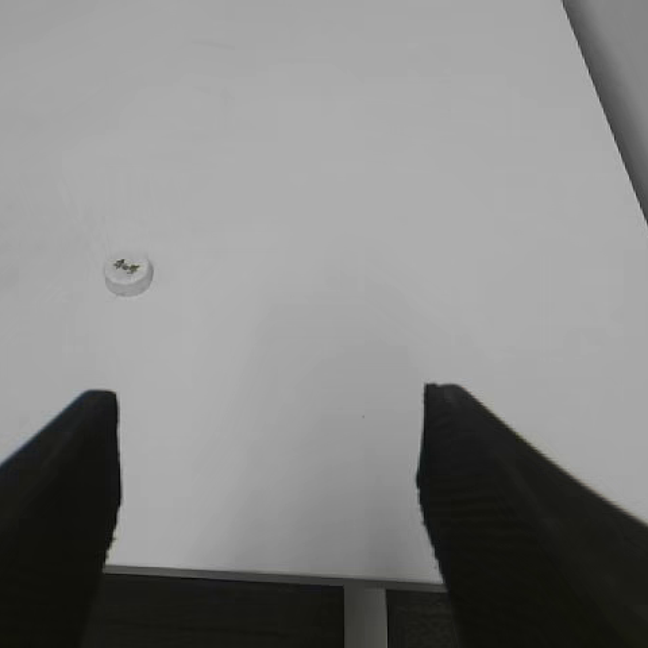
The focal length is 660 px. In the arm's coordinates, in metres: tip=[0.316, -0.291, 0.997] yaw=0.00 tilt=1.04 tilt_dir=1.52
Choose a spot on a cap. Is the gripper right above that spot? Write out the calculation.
Cap: pixel (127, 273)
Where the gripper would land: (229, 642)
Error right in the picture ≈ -0.069 m
Error up in the picture ≈ 0.210 m
Picture right, in the arm's axes = (cos(yaw), sin(yaw)) = (cos(0.00), sin(0.00)) = (1.000, 0.000)
Picture up, in the arm's axes = (-sin(yaw), cos(yaw)) = (0.000, 1.000)
Move = error right × picture right + error up × picture up = -0.069 × (1.000, 0.000) + 0.210 × (0.000, 1.000) = (-0.069, 0.210) m
Target = tip + move = (0.316, -0.291) + (-0.069, 0.210) = (0.247, -0.081) m
Length of the move = √((-0.069)² + 0.210²) = 0.221 m
Lined up (within 0.02 m)? 0.221 ≥ 0.02, so no
